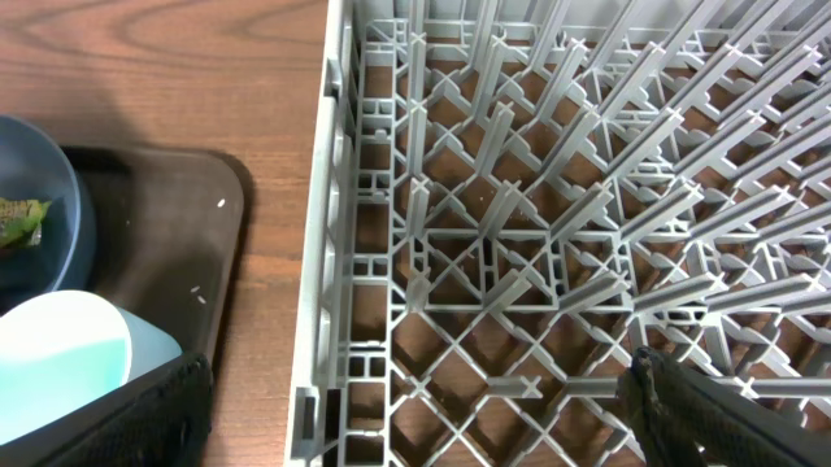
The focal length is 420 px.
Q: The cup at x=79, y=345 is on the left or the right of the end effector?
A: left
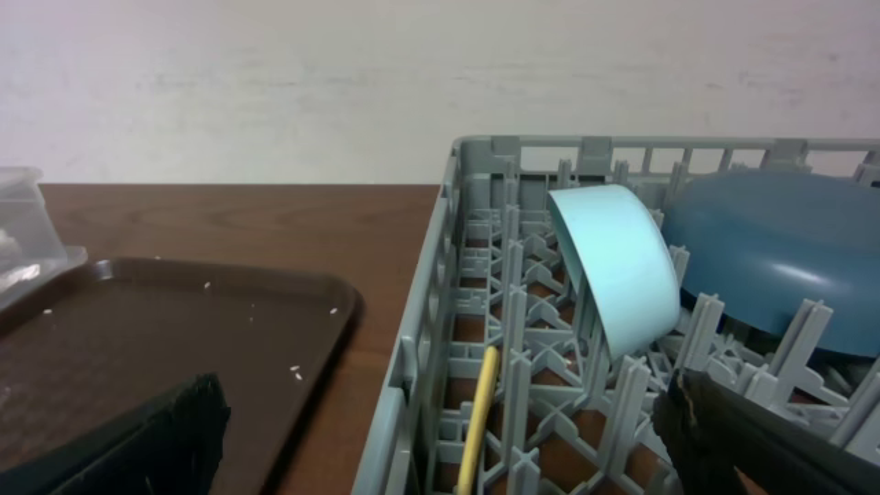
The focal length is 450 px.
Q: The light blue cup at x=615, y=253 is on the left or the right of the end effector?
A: right
